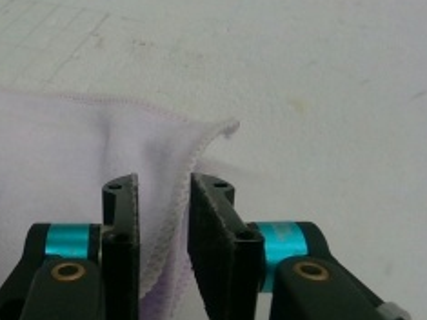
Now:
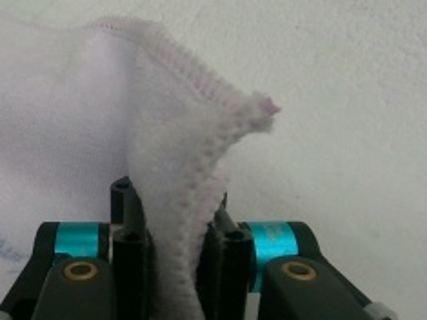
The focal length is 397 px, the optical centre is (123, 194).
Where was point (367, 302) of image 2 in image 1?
on the gripper
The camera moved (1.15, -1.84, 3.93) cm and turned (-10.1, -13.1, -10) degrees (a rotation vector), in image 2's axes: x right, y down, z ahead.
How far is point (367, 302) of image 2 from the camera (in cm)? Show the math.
Same point in image 1: it moves with the camera, so can't triangulate
Depth by eye ≈ 6.3 cm
